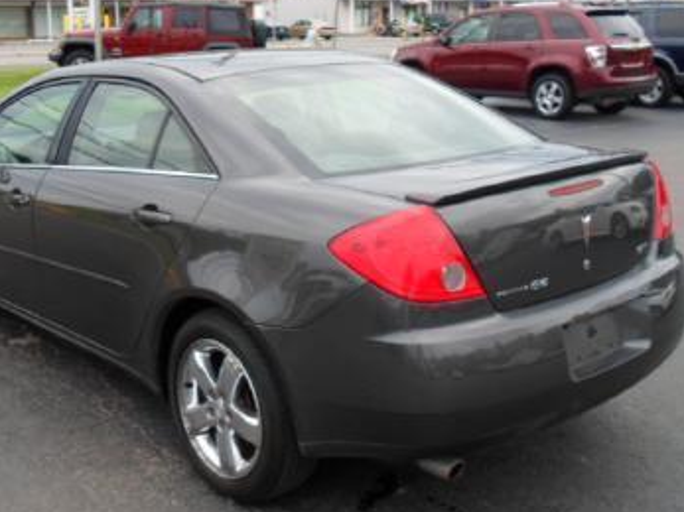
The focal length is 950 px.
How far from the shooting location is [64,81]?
174 inches

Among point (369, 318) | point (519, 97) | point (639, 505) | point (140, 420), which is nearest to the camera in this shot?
point (369, 318)

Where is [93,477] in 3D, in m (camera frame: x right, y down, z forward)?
(-0.93, 0.83, 3.55)

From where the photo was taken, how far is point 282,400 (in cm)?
309

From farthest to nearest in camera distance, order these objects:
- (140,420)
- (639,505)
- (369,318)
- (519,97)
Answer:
(519,97) → (140,420) → (639,505) → (369,318)

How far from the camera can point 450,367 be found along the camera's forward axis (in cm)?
282

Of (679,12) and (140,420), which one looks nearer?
(140,420)

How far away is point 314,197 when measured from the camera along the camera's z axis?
10.2 ft

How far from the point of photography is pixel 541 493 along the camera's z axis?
11.3 feet

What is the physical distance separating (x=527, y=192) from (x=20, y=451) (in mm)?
2200

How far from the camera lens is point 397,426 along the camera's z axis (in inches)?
113

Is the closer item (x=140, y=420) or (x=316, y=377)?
(x=316, y=377)

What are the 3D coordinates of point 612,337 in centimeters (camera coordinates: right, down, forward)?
(91, 27, 323)

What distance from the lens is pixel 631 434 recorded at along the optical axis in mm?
3921

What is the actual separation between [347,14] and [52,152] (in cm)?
7737

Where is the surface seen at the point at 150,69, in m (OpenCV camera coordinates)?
(-0.80, -0.78, 3.95)

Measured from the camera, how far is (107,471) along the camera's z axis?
3.59 m

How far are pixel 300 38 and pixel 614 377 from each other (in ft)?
207

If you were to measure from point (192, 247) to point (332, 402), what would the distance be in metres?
0.80

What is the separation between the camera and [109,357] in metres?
3.90

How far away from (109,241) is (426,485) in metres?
1.54

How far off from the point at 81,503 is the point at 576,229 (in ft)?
6.45

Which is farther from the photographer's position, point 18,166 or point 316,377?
point 18,166
